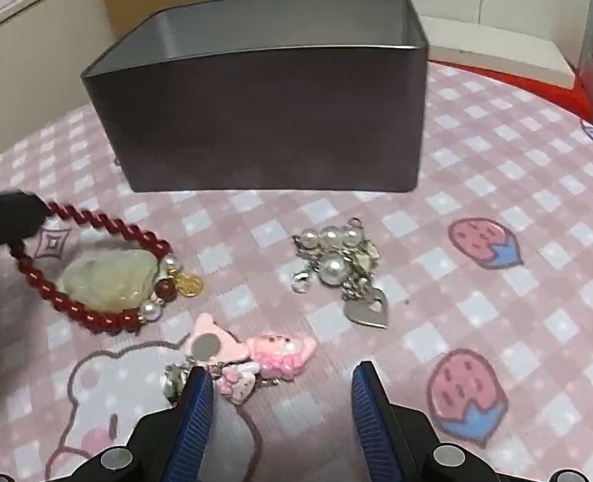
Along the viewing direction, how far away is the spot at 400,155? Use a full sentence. Relative to the camera, the spot at 400,155 sits at a depth of 6.7 inches.
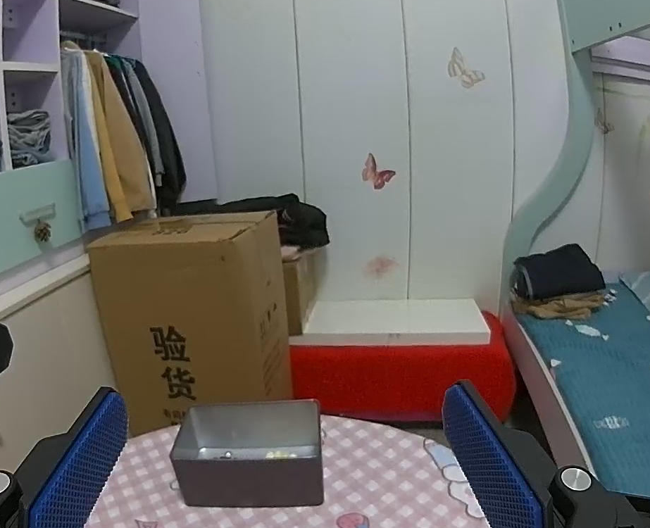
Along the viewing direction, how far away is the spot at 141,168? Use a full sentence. Relative to the camera, the spot at 141,168 sits at a depth of 50.0 inches.
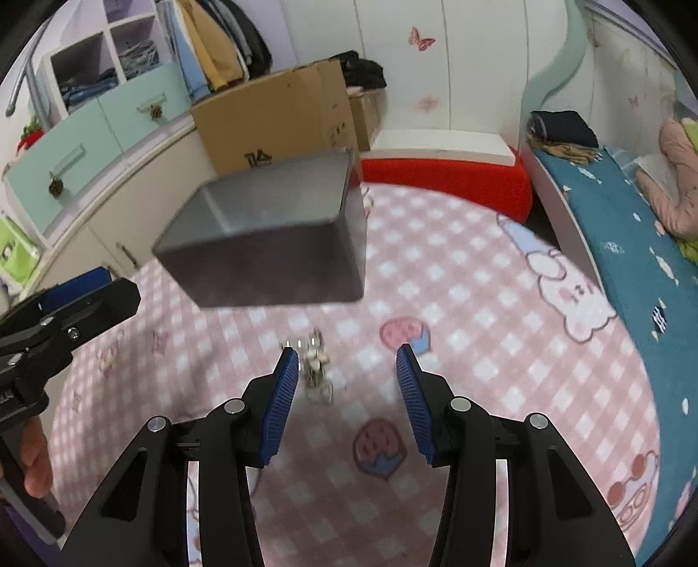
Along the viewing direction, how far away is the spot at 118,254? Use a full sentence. Relative to the camera, the spot at 118,254 sits at a depth of 22.1 inches.
